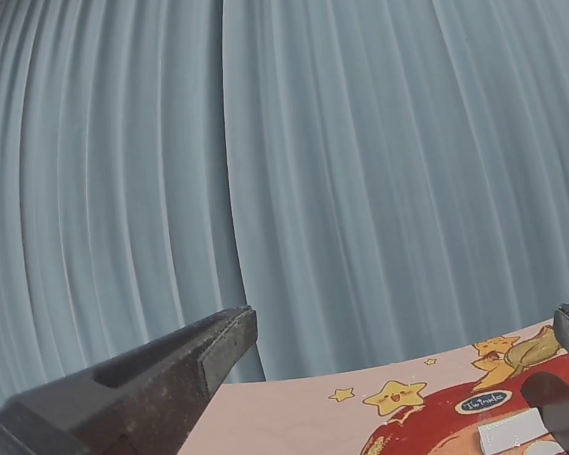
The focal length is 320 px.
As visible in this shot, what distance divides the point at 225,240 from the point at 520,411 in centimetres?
96.3

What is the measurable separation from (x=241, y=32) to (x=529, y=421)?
4.243 ft

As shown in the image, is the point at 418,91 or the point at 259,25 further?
the point at 259,25

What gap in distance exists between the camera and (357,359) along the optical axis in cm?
102.3

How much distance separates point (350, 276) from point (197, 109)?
30.75 inches

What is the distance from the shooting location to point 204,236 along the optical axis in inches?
44.57

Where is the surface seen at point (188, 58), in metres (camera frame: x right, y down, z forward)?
(-0.406, -0.622, 1.156)

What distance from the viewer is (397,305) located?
37.86 inches

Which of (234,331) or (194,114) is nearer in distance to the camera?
(234,331)

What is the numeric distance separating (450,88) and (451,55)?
0.410 feet

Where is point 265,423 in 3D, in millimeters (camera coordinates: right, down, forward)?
(-39, 261, 421)

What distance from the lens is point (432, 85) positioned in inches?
34.87

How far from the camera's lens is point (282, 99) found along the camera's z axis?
1032 mm

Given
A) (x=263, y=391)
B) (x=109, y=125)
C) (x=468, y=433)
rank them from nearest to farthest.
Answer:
(x=468, y=433) < (x=263, y=391) < (x=109, y=125)

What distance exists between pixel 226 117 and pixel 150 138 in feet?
1.149

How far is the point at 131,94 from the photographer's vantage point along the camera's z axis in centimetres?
124.7

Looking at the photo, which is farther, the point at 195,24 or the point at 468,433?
the point at 195,24

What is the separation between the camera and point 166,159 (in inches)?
46.45

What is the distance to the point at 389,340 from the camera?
978mm

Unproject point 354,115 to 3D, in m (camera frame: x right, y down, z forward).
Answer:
(0.213, -0.358, 0.971)

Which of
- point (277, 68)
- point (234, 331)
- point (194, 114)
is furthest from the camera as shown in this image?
point (194, 114)

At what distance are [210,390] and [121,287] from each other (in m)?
1.395

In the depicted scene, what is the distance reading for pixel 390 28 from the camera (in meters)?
0.913
